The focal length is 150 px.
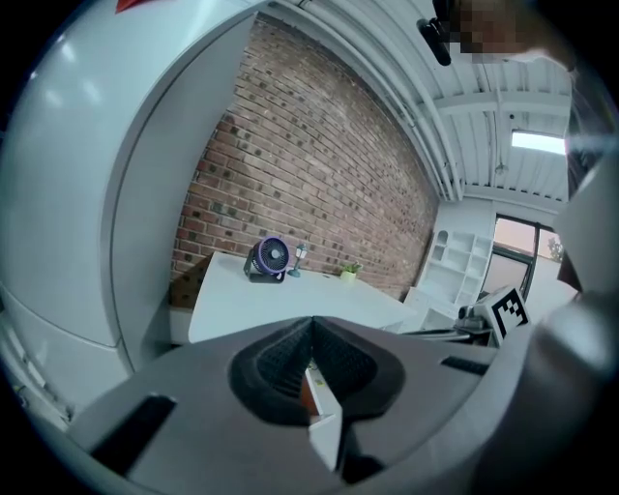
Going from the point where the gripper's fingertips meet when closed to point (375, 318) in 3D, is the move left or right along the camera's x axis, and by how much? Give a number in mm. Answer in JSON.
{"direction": "right", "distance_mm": 285}

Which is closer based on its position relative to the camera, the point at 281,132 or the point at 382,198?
the point at 281,132

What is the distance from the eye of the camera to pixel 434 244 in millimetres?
2124

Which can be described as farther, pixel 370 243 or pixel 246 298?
pixel 370 243

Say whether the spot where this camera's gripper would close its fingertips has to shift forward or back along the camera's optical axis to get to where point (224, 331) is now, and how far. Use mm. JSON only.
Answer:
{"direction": "forward", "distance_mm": 150}

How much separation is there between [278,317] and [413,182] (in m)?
2.095

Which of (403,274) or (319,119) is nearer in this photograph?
(319,119)

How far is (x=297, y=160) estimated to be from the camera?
2.596 feet

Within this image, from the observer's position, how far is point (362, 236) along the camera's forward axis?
124.9 centimetres

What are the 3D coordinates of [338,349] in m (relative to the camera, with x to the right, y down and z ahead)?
(0.016, 0.058, 0.072)

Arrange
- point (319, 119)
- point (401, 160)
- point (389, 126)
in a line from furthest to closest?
point (401, 160) → point (389, 126) → point (319, 119)

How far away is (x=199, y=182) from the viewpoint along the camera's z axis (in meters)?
0.571

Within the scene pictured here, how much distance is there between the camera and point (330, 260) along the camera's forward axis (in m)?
1.122

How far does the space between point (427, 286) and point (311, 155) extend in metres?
2.836

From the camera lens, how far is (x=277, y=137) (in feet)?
2.284

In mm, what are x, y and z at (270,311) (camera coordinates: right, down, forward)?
(-120, 191, 401)

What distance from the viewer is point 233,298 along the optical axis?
1.276 feet

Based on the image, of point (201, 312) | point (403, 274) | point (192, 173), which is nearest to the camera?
point (201, 312)

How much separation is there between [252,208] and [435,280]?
2.986 m

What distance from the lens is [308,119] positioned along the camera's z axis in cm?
74.5

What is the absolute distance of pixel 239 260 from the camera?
0.707m

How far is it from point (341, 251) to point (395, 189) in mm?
931

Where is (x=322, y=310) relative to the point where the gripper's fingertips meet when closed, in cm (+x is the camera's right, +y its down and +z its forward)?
(3.4, 18.6, 41.0)

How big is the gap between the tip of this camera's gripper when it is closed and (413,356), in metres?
0.075

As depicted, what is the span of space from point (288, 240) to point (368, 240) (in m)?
0.796

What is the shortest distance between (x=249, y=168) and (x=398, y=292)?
251.7cm

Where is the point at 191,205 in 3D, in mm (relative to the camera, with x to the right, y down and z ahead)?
(-575, -201, 579)
